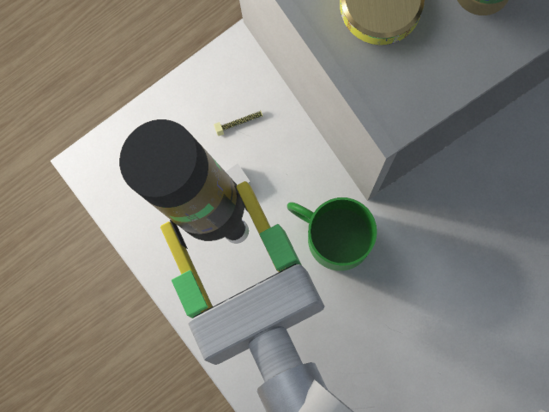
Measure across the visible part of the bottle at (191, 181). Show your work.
Physical size ≈ 7.3 cm
Edge pixels: (161, 212), (214, 159)
Size in the image = sqrt((214 - 161)^2 + (212 - 159)^2) = 75 px
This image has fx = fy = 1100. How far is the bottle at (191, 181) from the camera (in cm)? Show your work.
Distance = focal length * physical size / size in the image = 1100 * 7.3 / 75 = 107.1 cm
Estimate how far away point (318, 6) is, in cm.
114.5
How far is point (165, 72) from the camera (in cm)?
220.8
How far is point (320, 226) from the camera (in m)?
1.45
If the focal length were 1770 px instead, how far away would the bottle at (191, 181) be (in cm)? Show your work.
Distance = focal length * physical size / size in the image = 1770 * 7.3 / 75 = 172.3 cm
